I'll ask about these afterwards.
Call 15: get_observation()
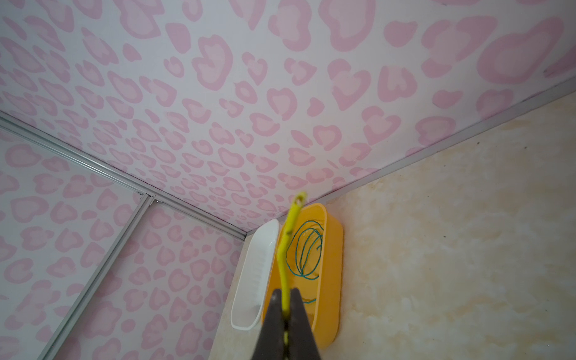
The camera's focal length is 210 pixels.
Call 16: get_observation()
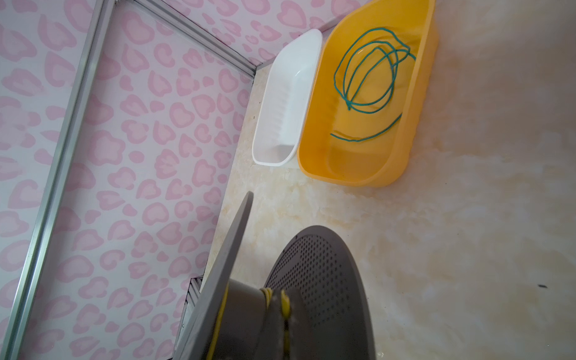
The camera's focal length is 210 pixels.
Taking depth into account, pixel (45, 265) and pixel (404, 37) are 89.3 centimeters apart.
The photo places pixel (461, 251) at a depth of 22.2 centimeters.
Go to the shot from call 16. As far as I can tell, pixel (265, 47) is 61.9 centimeters from the camera.
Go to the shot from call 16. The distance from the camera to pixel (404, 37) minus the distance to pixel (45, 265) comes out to -20.2 centimeters.
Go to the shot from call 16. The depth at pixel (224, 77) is 71.2 centimeters.
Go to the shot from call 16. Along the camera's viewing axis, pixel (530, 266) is 18.6 centimeters out.
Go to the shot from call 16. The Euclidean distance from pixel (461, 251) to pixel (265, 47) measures 64.2 centimeters.
